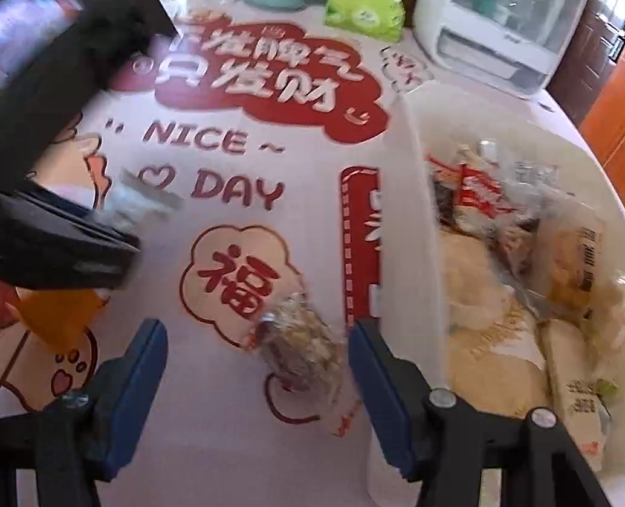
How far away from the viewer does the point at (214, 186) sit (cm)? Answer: 27.0 cm
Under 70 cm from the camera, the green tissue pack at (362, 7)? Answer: Yes
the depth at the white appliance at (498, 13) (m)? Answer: 0.431 m
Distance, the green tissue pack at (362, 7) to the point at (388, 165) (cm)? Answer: 37.8 cm
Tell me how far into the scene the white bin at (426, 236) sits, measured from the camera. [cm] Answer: 17.9 cm
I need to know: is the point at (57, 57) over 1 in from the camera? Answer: Yes
